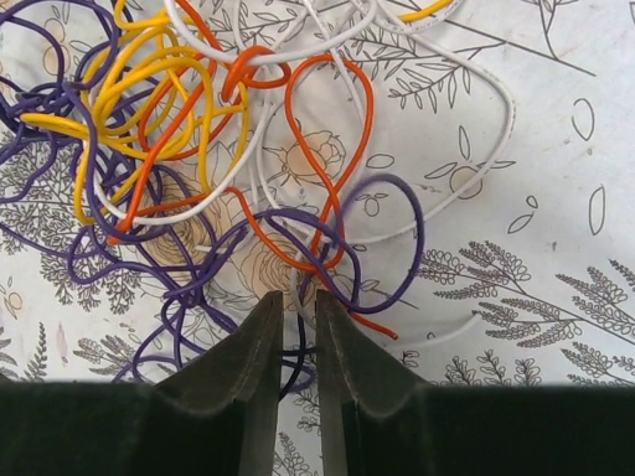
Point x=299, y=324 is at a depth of 16.4 centimetres.
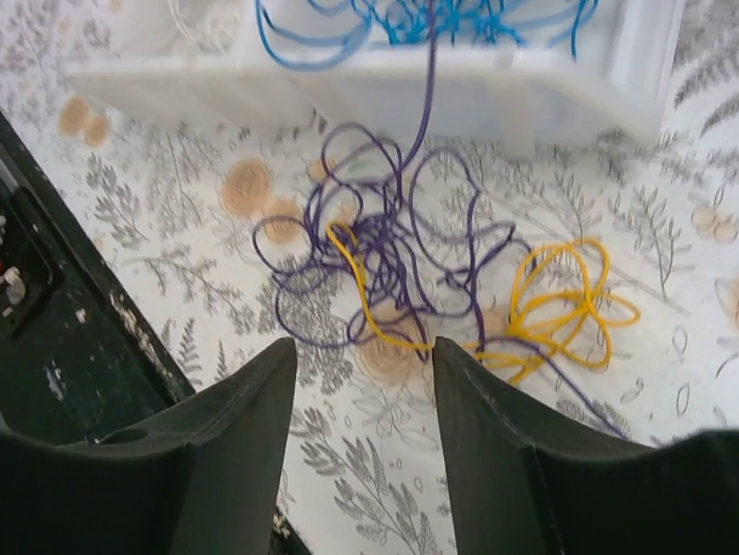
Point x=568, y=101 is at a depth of 18.5 centimetres.
